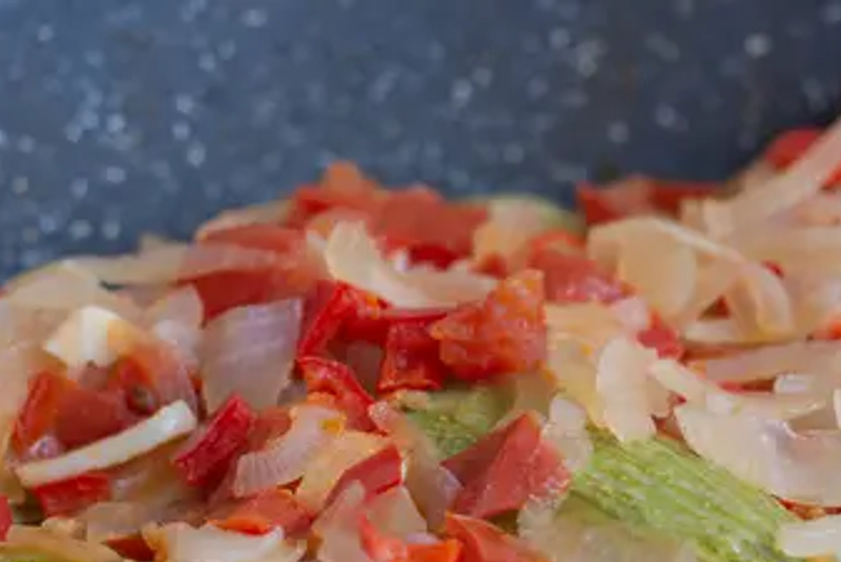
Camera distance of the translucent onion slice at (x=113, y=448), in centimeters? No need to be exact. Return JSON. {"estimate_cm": 29}
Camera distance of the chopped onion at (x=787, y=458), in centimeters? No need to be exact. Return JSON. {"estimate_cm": 29}
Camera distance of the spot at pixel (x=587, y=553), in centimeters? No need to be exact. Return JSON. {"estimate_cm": 28}
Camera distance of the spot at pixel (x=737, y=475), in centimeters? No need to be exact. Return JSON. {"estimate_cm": 29}
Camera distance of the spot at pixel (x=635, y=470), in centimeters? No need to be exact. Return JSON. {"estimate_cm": 28}
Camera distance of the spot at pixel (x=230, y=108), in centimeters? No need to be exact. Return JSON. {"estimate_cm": 36}
